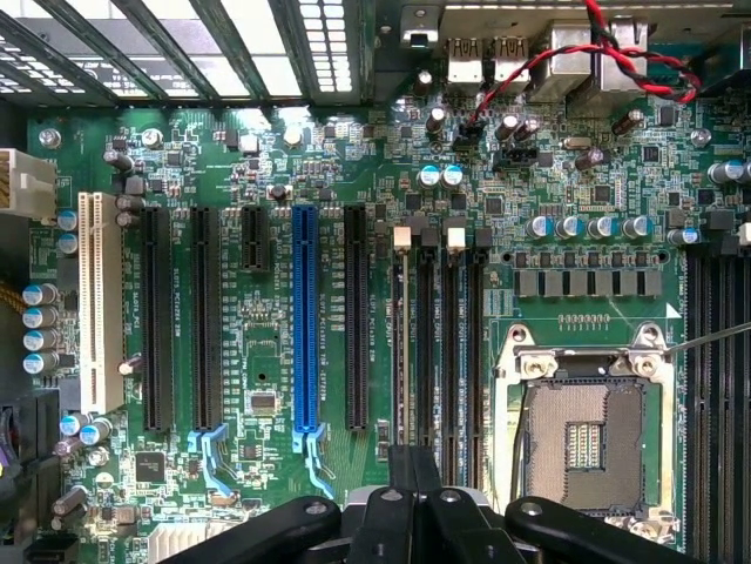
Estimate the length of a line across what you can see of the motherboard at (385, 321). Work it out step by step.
Real span ≈ 27.0 cm
Endpoints: (30, 331), (685, 314)
Apparent span = sqrt((685 - 30)^2 + (331 - 314)^2) = 655 px
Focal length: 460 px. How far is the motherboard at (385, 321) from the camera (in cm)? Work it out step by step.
Depth = focal length * real span / apparent span = 460 * 27.0 / 655 = 19.0 cm
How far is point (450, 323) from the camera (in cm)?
19.2
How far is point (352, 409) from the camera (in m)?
0.189
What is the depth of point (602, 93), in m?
0.167
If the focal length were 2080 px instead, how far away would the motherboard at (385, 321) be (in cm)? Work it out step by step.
Depth = focal length * real span / apparent span = 2080 * 27.0 / 655 = 85.7 cm
